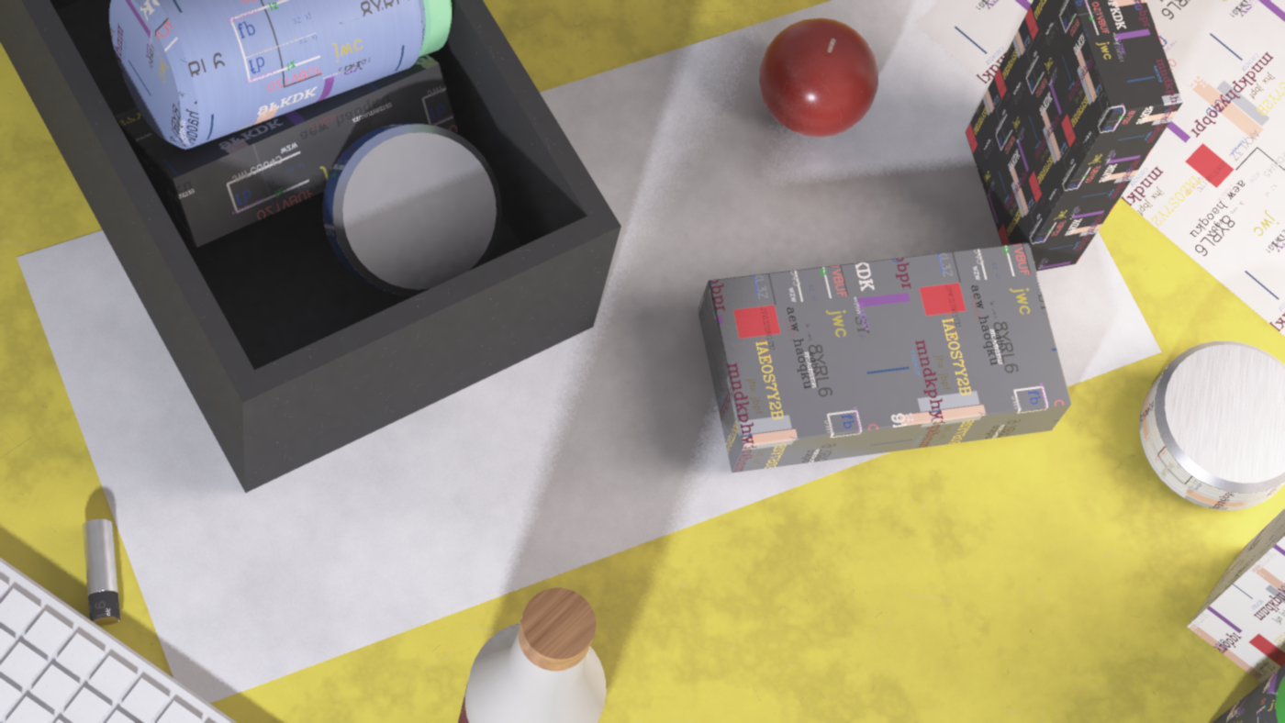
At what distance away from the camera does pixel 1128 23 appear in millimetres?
1249

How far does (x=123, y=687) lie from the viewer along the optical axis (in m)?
1.23

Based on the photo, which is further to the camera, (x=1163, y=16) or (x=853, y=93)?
(x=1163, y=16)

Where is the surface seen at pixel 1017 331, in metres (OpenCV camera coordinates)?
(0.193, -0.015, 1.339)

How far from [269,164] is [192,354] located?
0.10 meters

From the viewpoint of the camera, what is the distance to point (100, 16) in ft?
4.53

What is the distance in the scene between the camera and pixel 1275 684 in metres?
1.20

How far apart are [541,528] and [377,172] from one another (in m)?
0.20

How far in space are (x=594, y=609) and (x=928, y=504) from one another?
18.4 cm

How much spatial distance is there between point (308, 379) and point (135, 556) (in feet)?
0.48

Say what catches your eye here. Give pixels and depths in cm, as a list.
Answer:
- bottle [539, 667]: 105.4 cm
- box [1070, 122]: 127.8 cm

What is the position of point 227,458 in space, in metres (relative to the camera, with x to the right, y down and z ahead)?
(-0.207, 0.048, 1.295)

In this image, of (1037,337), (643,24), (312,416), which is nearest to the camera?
(312,416)

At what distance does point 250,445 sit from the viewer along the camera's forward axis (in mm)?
1236

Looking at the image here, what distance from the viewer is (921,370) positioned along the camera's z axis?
1.32 meters

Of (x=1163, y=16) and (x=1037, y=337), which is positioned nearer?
(x=1037, y=337)

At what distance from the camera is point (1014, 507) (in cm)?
134.3

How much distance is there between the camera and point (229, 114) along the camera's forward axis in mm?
1224
